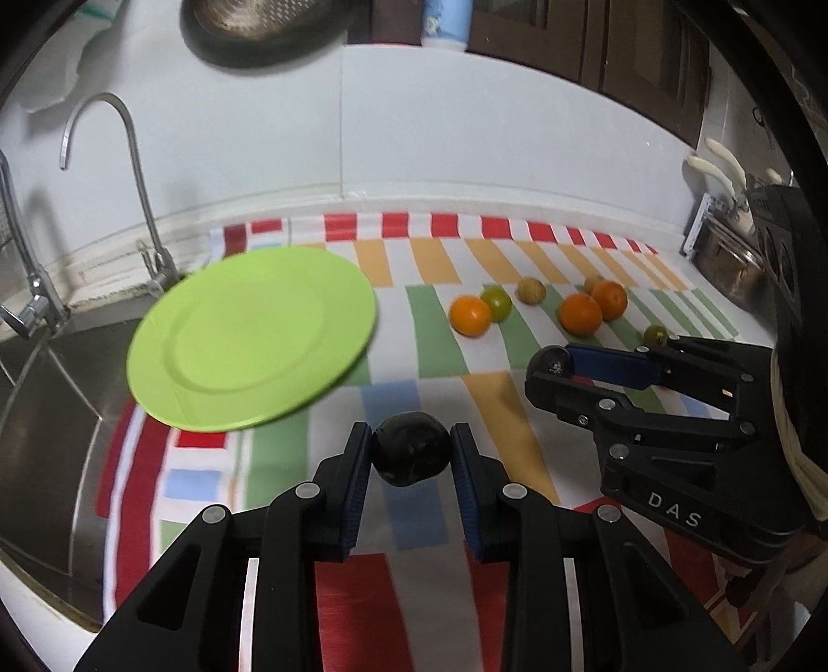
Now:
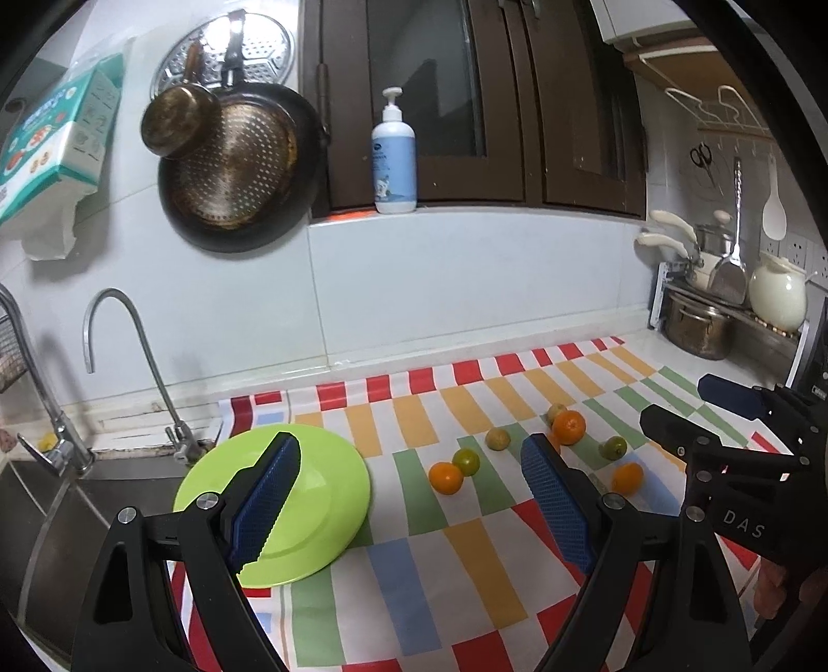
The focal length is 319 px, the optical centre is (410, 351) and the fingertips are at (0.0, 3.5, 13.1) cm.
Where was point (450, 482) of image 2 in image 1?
[476, 321]
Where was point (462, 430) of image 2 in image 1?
[488, 277]
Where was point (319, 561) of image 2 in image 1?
[295, 395]
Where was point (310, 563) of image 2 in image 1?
[283, 398]
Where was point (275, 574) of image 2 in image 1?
[234, 411]
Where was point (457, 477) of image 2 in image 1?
[484, 317]
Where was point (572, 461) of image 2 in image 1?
[608, 338]
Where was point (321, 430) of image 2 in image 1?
[323, 252]
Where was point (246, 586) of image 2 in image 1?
[195, 429]
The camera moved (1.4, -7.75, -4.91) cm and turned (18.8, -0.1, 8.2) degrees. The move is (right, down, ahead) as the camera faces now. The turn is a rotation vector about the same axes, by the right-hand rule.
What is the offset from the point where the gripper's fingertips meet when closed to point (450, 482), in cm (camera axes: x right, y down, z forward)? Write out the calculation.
Same point in image 1: (476, 321)
Lens distortion: too large to triangulate
Estimated depth ≈ 28.2 cm
Right of the camera ≈ 3.8 cm
Down from the camera ≈ 12.4 cm
Offset = (right, down, depth) − fingertips = (3.8, 12.4, 28.2) − (0.0, 3.5, 13.1) = (3.8, 8.9, 15.1) cm
If I closed now, would that point be between the fingertips? no
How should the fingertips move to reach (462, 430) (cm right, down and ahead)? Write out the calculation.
Same point in image 1: (488, 277)
Lens distortion: too large to triangulate
Estimated depth ≈ 37.7 cm
Right of the camera ≈ 6.3 cm
Down from the camera ≈ 9.7 cm
Offset = (right, down, depth) − fingertips = (6.3, 9.7, 37.7) − (0.0, 3.5, 13.1) = (6.3, 6.2, 24.6) cm
If I closed now, would that point be between the fingertips? no
